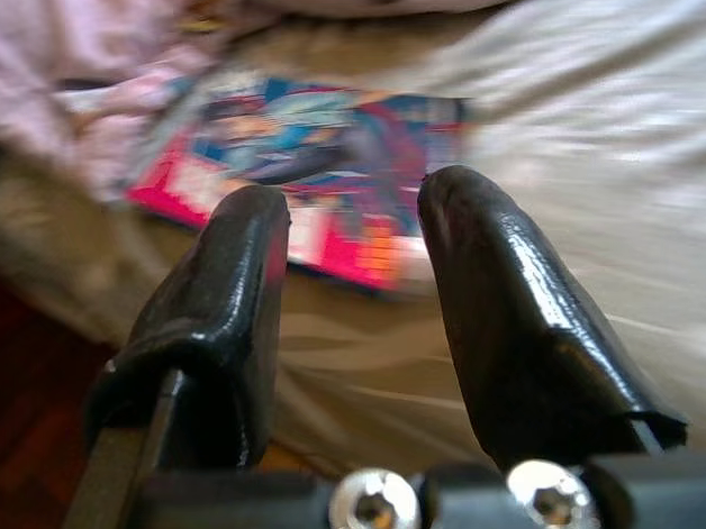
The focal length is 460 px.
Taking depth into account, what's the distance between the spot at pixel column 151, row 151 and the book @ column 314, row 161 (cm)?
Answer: 13.1
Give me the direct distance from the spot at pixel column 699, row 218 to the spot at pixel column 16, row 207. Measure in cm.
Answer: 50.3
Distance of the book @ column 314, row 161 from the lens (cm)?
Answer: 30.4
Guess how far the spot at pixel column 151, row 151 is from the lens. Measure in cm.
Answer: 33.7
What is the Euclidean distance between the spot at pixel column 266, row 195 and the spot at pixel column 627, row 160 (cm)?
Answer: 27.7
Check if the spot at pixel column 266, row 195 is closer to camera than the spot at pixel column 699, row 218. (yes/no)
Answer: yes
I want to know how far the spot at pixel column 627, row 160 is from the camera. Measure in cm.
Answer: 28.0
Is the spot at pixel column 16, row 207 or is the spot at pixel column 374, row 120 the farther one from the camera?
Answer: spot at pixel column 16, row 207
